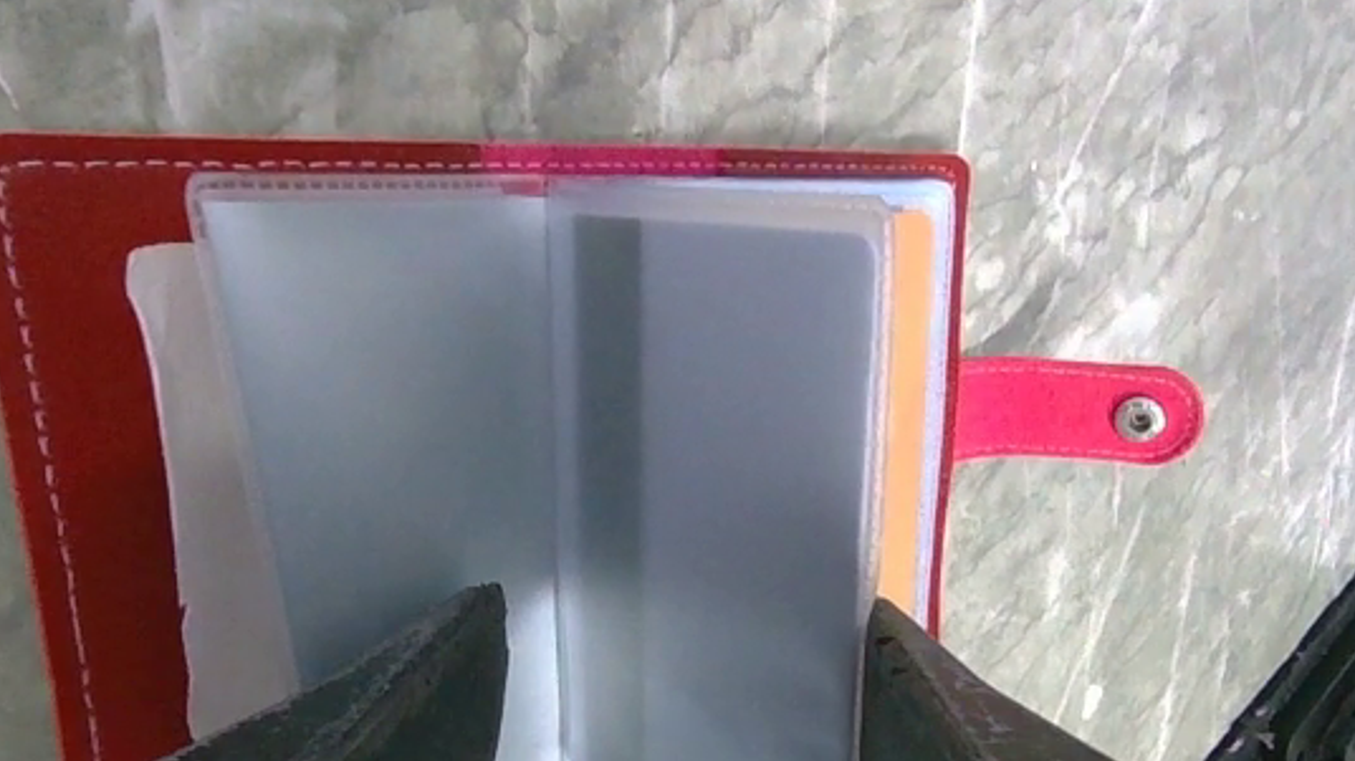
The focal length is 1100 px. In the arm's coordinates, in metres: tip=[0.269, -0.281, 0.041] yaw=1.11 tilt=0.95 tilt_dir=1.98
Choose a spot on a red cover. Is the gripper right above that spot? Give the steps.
Red cover: pixel (72, 198)
Where the gripper would land: (675, 612)
Gap right in the picture ≈ -0.062 m
Gap up in the picture ≈ 0.054 m
Picture right, in the arm's axes = (cos(yaw), sin(yaw)) = (cos(1.11), sin(1.11)) = (0.445, 0.896)
Picture up, in the arm's axes = (-sin(yaw), cos(yaw)) = (-0.896, 0.445)
Move = gap right * picture right + gap up * picture up = -0.062 * (0.445, 0.896) + 0.054 * (-0.896, 0.445) = (-0.076, -0.032) m
Target = tip + move = (0.269, -0.281) + (-0.076, -0.032) = (0.193, -0.313) m
Distance to move = sqrt((-0.076)^2 + (-0.032)^2) = 0.082 m
Lined up (within 0.02 m)? 0.082 >= 0.02, so no
